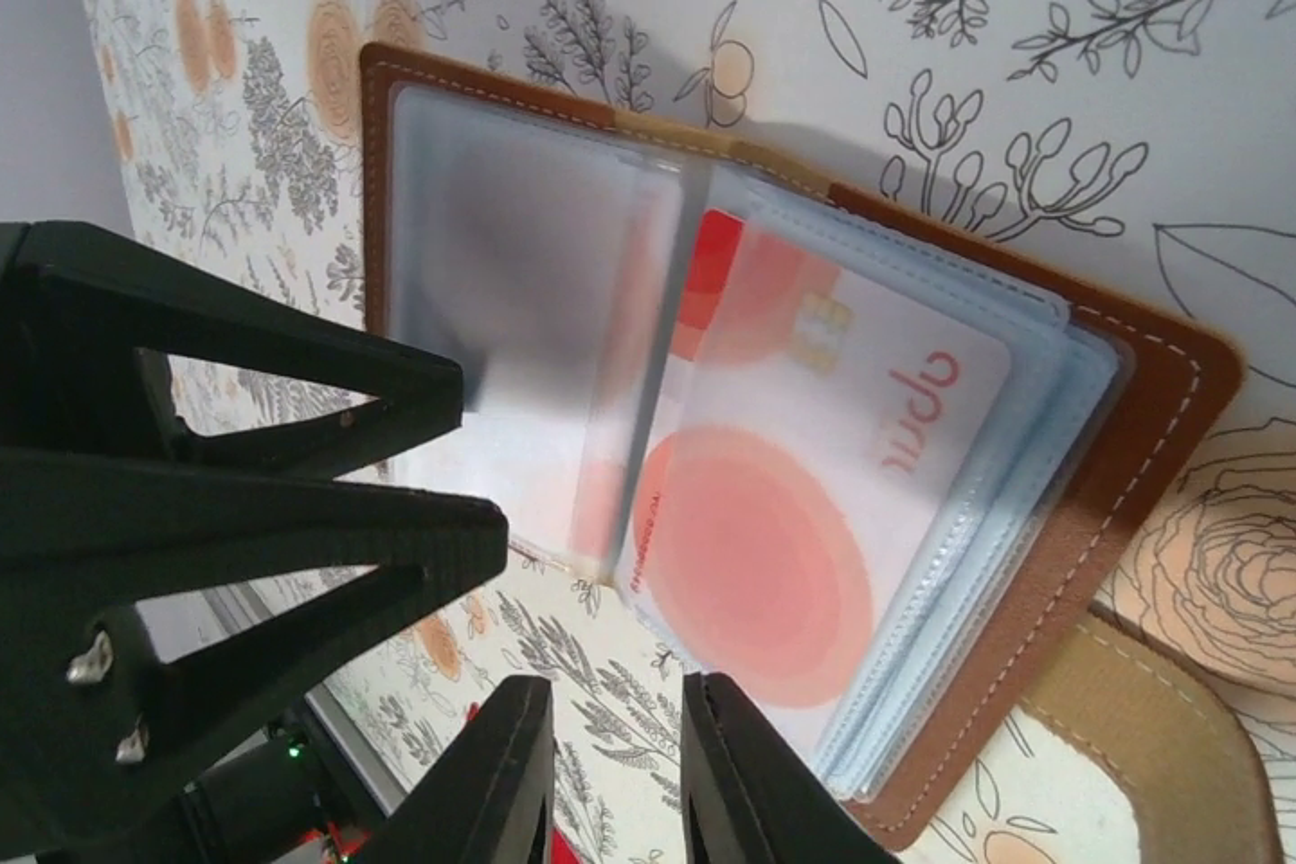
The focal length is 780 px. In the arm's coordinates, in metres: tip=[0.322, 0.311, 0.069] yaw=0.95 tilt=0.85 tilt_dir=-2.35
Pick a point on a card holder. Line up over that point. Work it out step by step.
Card holder: at (515, 153)
Where the gripper would land: (845, 587)
Gap right in the image: about -0.069 m
Gap up in the image: about 0.067 m
Image right, in the arm's axes = (cos(yaw), sin(yaw)) = (cos(0.95), sin(0.95)) = (0.582, 0.813)
Image up, in the arm's axes = (-sin(yaw), cos(yaw)) = (-0.813, 0.582)
Move = gap right * image right + gap up * image up = -0.069 * (0.582, 0.813) + 0.067 * (-0.813, 0.582) = (-0.095, -0.017) m
New position = tip + move = (0.322, 0.311) + (-0.095, -0.017) = (0.227, 0.294) m
Length of the move = sqrt((-0.095)^2 + (-0.017)^2) = 0.097 m
Lined up to begin with (within 0.02 m)? 0.097 >= 0.02, so no
